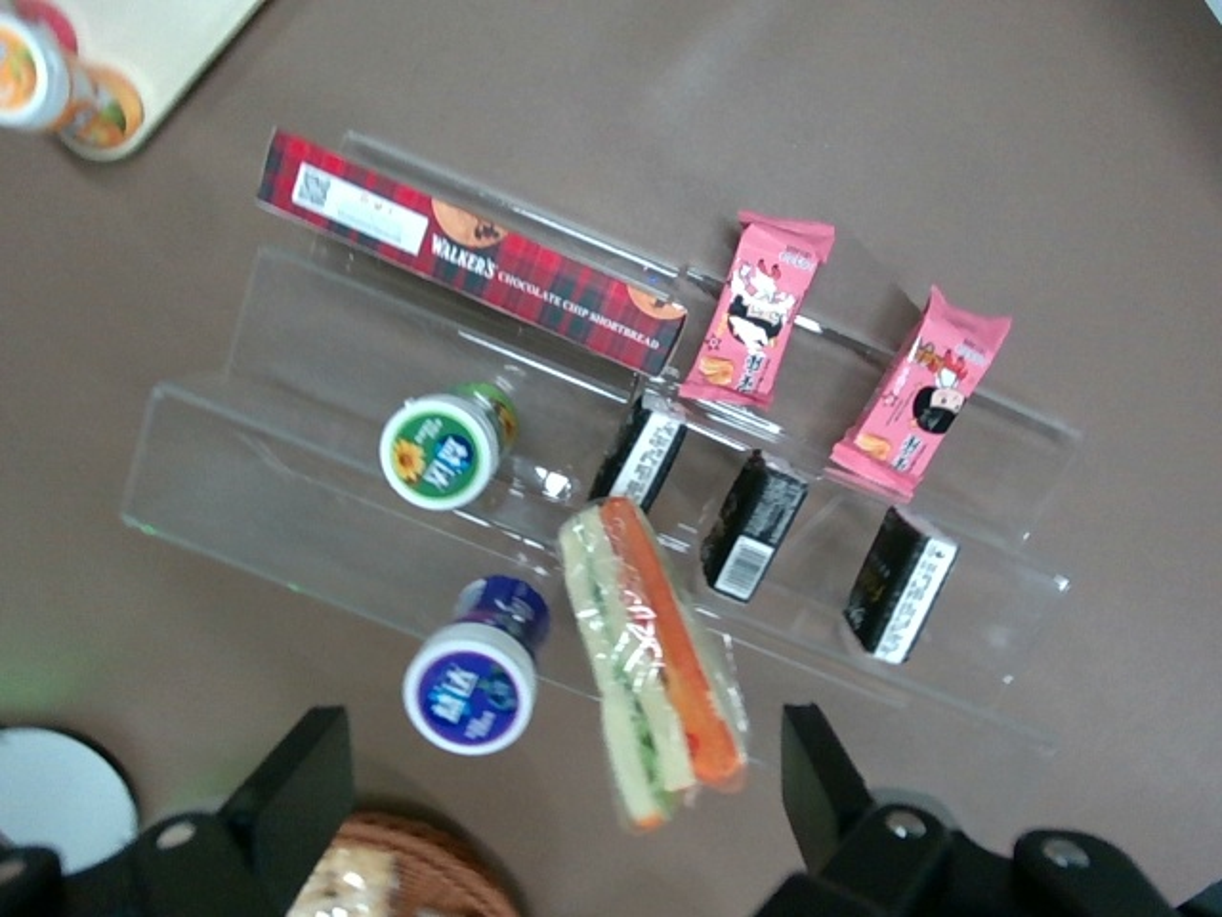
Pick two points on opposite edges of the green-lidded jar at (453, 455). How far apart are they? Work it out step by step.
Physical size ~ 5.4 cm
Opposite edges: (436, 394), (467, 502)
Size in the image = sqrt((467 - 436)**2 + (502 - 394)**2) = 112 px
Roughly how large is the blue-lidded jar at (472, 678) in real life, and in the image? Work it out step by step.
Physical size ~ 8.9 cm
Opposite edges: (454, 752), (498, 576)
Size in the image = sqrt((498 - 454)**2 + (752 - 576)**2) = 181 px
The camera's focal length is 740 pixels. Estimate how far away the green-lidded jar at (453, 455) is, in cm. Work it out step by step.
Depth = focal length * physical size / size in the image = 740 * 5.4 / 112 = 35.7 cm
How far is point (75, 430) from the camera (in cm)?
53.6
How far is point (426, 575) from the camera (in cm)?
54.7
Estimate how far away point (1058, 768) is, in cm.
56.5
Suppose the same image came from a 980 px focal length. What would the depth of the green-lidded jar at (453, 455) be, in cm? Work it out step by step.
Depth = focal length * physical size / size in the image = 980 * 5.4 / 112 = 47.2 cm
